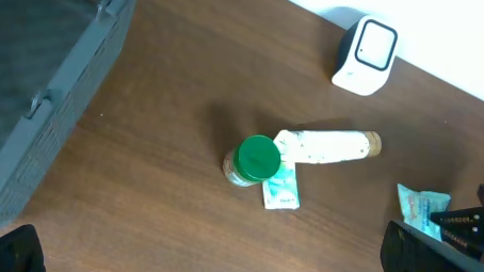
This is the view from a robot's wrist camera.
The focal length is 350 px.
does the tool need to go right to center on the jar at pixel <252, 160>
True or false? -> true
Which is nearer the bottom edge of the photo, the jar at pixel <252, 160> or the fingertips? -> The fingertips are nearer the bottom of the photo than the jar at pixel <252, 160>.
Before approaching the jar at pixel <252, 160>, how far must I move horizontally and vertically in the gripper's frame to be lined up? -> Go 53 millimeters right and 200 millimeters down.
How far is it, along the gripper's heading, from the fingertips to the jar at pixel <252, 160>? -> Looks like 354 millimeters.
